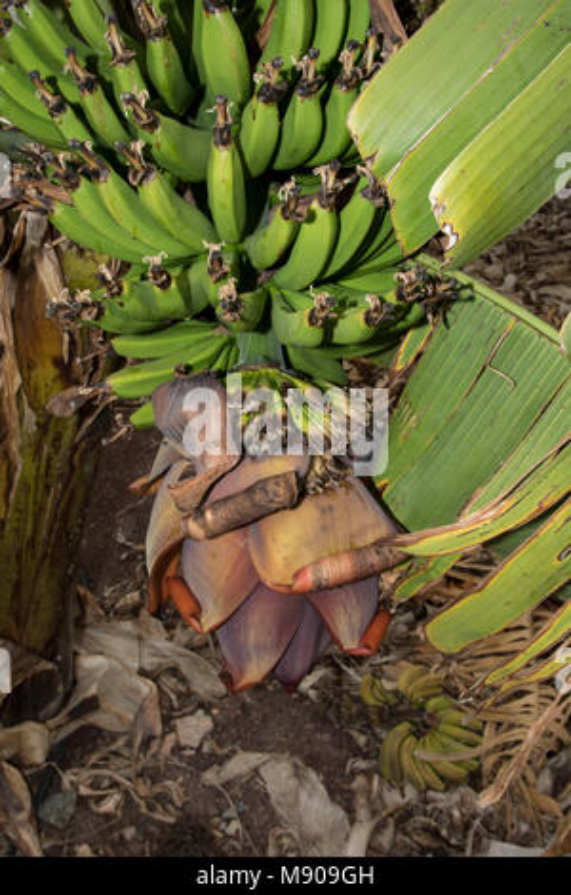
How wide is the small banana bunch at (423, 730), so I know how far to open the claw? Answer in a sentence. The width of the small banana bunch at (423, 730) is 17.6 cm.
how far is the small banana bunch at (423, 730) from the green banana at (225, 179) in real life
Answer in a sentence. The green banana at (225, 179) and the small banana bunch at (423, 730) sit about 94.8 cm from each other.
What's the grasp width for the green banana at (225, 179)? Answer in a sentence. From the image, the width of the green banana at (225, 179) is estimated at 2.9 cm.
